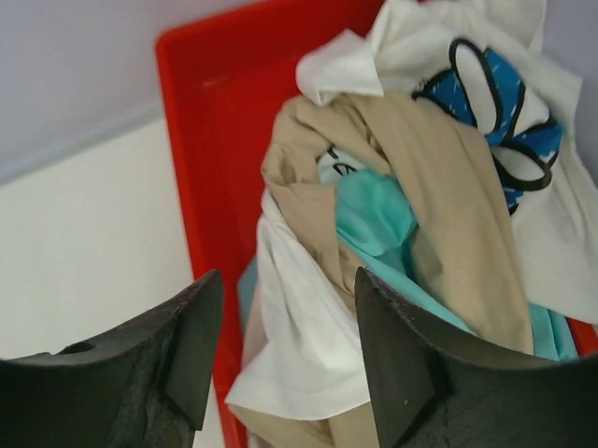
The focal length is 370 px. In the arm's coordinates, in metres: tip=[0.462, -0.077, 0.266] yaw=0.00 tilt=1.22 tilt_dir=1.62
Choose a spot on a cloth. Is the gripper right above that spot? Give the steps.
Cloth: pixel (404, 55)
Spot straight below the gripper: (317, 315)
Error right in the picture ≈ 0.080 m
Error up in the picture ≈ 0.213 m
Picture right, in the arm's axes = (cos(yaw), sin(yaw)) = (cos(0.00), sin(0.00)) = (1.000, 0.000)
Picture up, in the arm's axes = (-sin(yaw), cos(yaw)) = (0.000, 1.000)
Move = error right · picture right + error up · picture up = 0.080 · (1.000, 0.000) + 0.213 · (0.000, 1.000) = (0.080, 0.213) m
New position = tip + move = (0.462, -0.077) + (0.080, 0.213) = (0.542, 0.136) m
Length of the move = √(0.080² + 0.213²) = 0.228 m
Lined up (within 0.02 m)? 0.228 ≥ 0.02, so no
